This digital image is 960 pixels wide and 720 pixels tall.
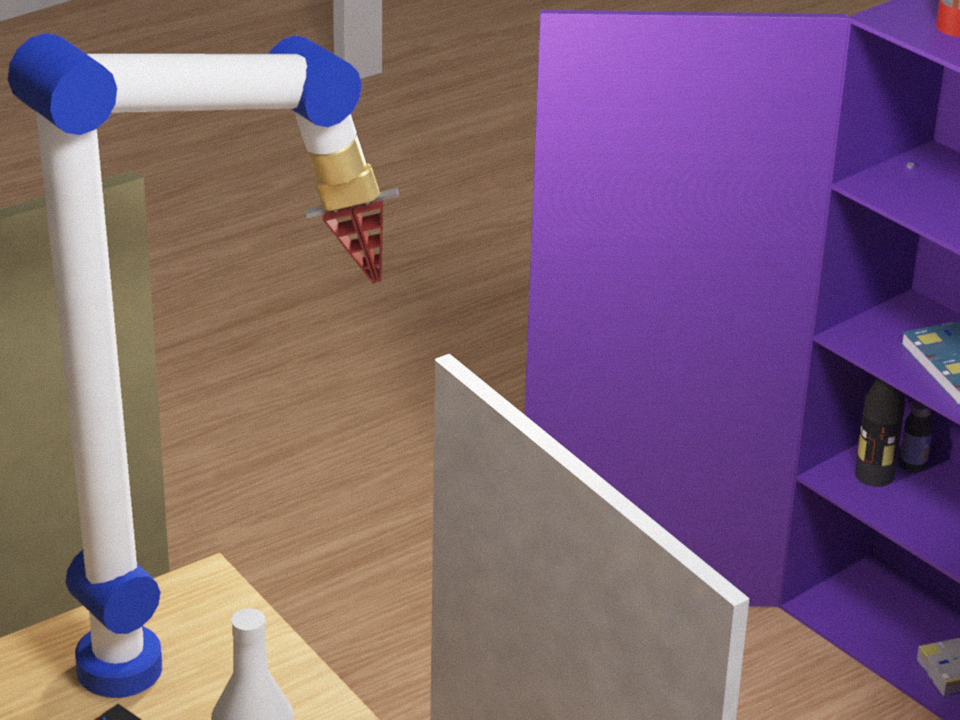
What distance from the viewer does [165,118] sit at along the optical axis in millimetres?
5034

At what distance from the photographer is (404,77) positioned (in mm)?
5227

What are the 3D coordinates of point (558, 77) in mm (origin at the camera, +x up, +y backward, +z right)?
(386, -3158, 107)

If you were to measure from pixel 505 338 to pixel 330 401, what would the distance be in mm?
384

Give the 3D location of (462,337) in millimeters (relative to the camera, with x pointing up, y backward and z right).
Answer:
(42, -4323, -33)

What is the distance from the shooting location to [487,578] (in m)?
2.768

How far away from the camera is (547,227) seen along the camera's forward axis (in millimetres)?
3287

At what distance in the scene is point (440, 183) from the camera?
4817mm

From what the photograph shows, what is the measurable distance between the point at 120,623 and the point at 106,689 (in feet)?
0.285

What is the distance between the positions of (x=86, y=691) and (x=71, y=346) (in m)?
0.430

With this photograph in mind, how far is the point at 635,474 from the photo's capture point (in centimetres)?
352.8

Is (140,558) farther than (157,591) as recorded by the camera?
Yes

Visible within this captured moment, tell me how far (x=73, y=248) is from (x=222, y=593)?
57.5cm

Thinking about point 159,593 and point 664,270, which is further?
point 664,270

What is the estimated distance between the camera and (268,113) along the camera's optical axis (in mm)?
5065

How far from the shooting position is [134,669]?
2414mm

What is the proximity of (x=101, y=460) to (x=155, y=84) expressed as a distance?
392 mm

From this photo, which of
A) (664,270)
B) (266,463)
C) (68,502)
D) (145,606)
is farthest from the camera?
(266,463)

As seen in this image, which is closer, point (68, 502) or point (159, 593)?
point (159, 593)

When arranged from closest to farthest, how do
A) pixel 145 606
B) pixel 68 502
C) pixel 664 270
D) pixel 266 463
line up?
pixel 145 606 < pixel 68 502 < pixel 664 270 < pixel 266 463

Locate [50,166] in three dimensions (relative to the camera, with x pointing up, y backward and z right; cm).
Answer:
(17.6, -209.6, -39.0)

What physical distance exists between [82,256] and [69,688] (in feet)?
1.754

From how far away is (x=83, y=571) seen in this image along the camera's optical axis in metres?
2.382
